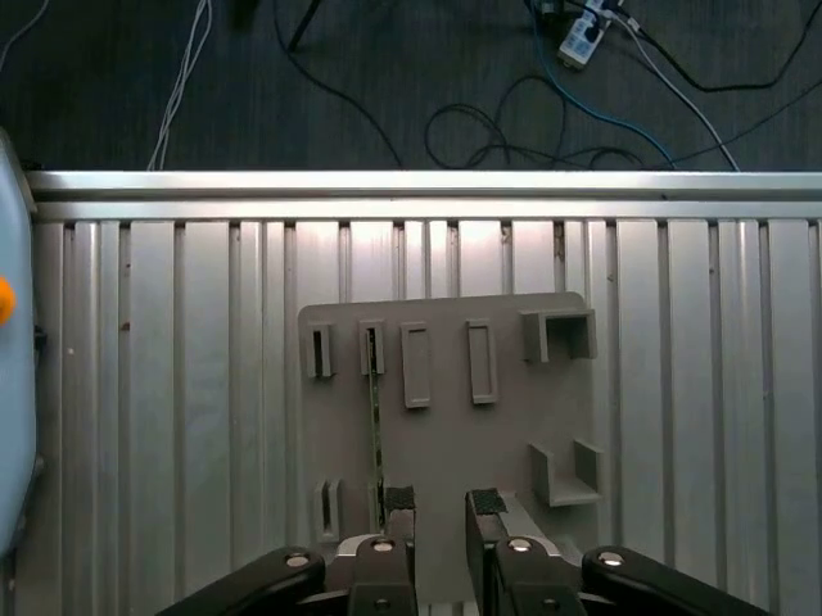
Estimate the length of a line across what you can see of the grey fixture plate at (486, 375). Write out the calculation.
Real size ~ 19.8 cm
Edges: (306, 456), (589, 444)
Size in the image = sqrt((589 - 306)**2 + (456 - 444)**2) = 283 px
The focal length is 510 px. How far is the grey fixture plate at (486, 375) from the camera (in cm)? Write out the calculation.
Distance = focal length * real size / size in the image = 510 * 19.8 / 283 = 35.7 cm
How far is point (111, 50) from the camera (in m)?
1.21
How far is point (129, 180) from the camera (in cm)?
36.6
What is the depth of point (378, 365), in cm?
34.0
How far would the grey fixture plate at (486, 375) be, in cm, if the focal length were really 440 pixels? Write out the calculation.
Distance = focal length * real size / size in the image = 440 * 19.8 / 283 = 30.8 cm
